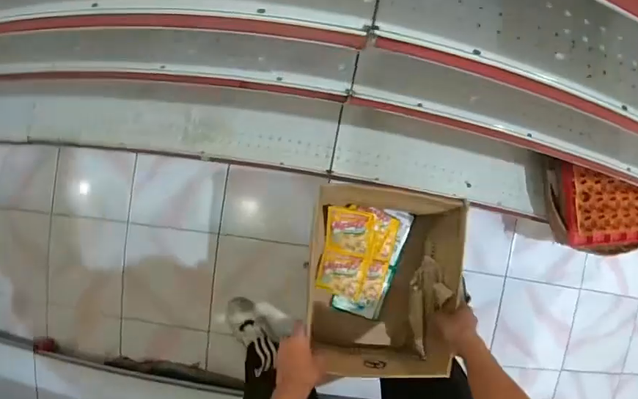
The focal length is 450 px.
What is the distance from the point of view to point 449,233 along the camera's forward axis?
2.485 ft

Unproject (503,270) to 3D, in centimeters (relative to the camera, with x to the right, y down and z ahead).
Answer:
(57.6, 21.1, 131.7)

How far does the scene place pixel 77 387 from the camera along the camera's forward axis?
1.166 m

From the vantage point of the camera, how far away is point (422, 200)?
793 mm

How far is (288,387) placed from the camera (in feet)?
1.911

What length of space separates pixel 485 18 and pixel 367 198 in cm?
44.0

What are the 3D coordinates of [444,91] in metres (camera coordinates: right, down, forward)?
(0.210, -0.192, 0.743)

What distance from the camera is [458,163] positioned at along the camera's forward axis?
3.736 feet

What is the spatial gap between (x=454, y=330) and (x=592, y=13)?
1.663ft

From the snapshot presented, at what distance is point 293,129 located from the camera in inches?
44.49

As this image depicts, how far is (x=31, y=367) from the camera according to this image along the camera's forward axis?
3.780 ft

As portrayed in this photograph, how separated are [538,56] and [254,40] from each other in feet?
1.517

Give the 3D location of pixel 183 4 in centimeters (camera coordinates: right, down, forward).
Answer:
(-16.0, -23.1, 47.4)

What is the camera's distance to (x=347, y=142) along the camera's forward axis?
1.154 m

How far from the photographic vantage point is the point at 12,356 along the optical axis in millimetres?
1146
